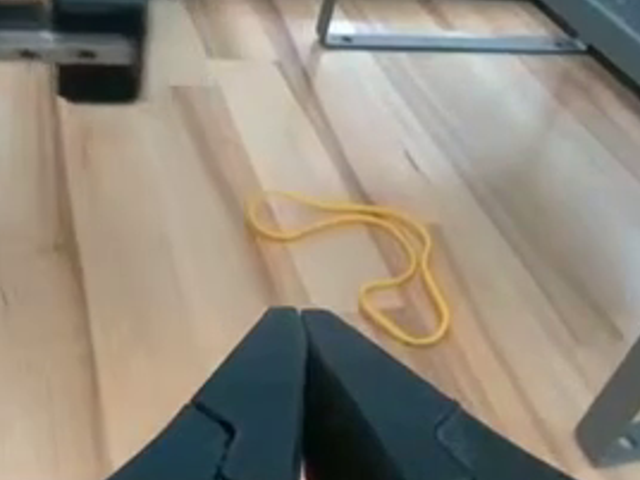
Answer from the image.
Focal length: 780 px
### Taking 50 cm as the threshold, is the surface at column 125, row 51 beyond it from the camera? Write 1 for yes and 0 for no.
0

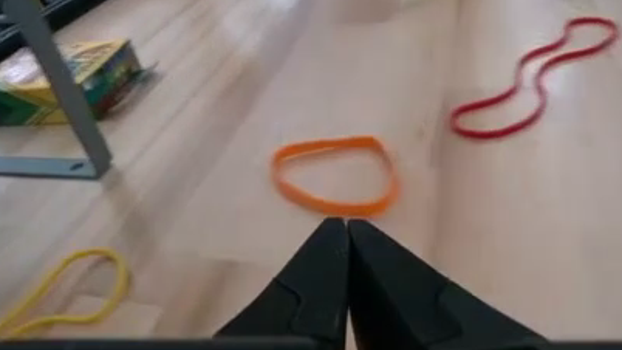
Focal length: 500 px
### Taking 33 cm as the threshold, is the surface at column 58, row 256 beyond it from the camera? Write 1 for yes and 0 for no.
0

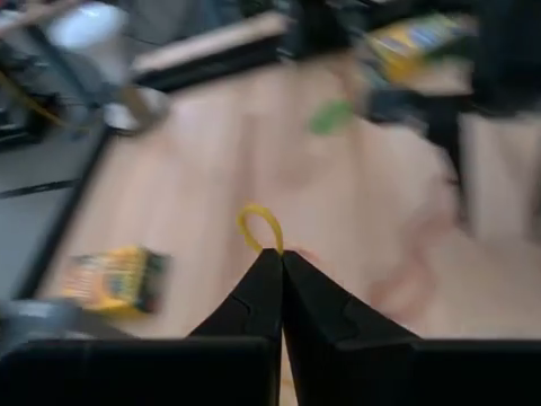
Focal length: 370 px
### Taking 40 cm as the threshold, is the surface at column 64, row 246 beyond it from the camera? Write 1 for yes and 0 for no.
1

